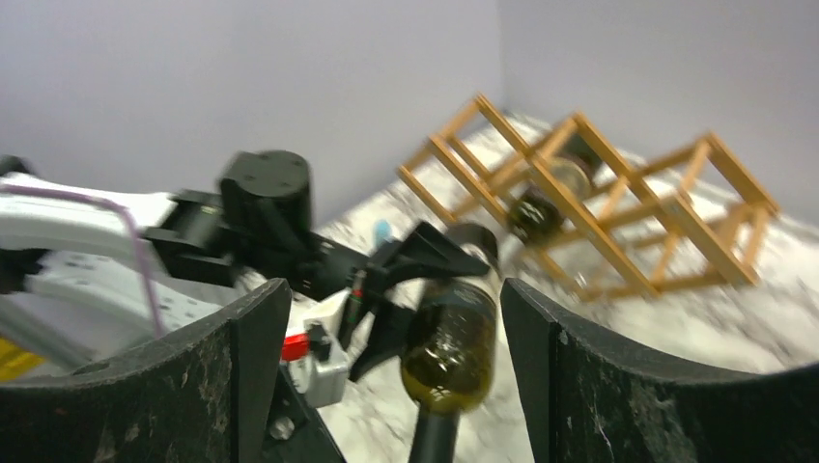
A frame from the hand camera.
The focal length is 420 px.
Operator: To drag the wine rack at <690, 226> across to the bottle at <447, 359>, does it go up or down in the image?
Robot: Down.
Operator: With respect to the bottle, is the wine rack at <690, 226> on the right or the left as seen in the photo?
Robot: Right.
